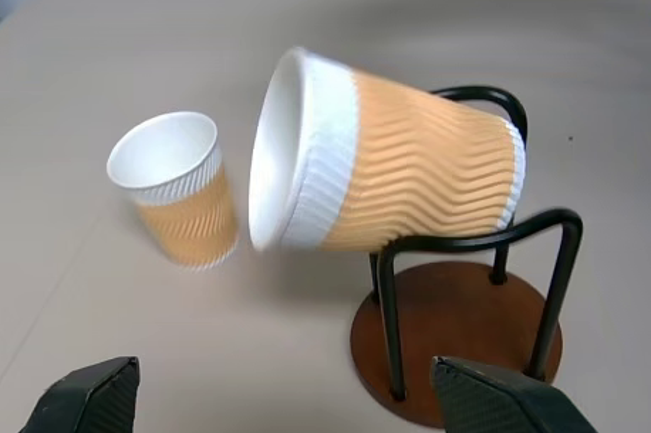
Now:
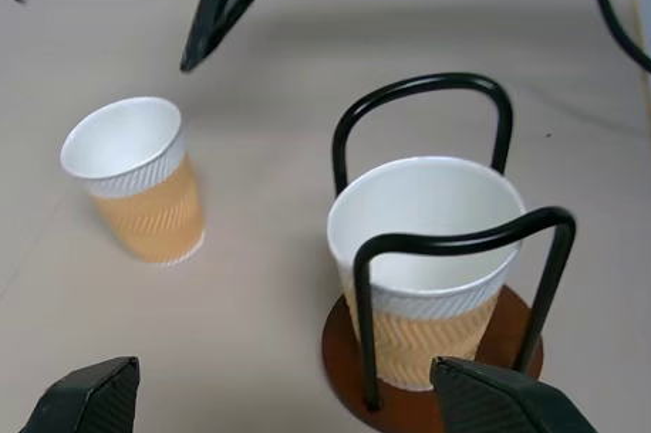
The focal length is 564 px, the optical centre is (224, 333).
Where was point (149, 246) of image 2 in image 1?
[188, 250]
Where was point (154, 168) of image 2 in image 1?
[193, 177]
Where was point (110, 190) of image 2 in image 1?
[152, 199]
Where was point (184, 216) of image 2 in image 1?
[220, 222]
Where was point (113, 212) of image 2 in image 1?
[154, 218]
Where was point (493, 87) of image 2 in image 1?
[508, 98]
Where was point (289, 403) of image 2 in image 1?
[319, 395]
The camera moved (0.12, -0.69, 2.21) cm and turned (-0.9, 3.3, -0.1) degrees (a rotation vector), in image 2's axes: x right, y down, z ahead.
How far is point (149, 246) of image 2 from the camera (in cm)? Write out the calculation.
Match in image 1: (188, 250)
Lens distortion: small
Without the rotation = (188, 250) rotated by (0.9, -3.3, 0.1) degrees = (155, 240)
Parallax in x = 155 − 149 = 6 px, too small to triangulate
Depth by eye ≈ 35.2 cm
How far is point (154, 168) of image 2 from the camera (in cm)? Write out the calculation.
Match in image 1: (193, 177)
Lens distortion: small
Without the rotation = (193, 177) rotated by (0.9, -3.3, 0.1) degrees = (160, 167)
Parallax in x = 160 − 154 = 6 px, too small to triangulate
Depth by eye ≈ 30.4 cm
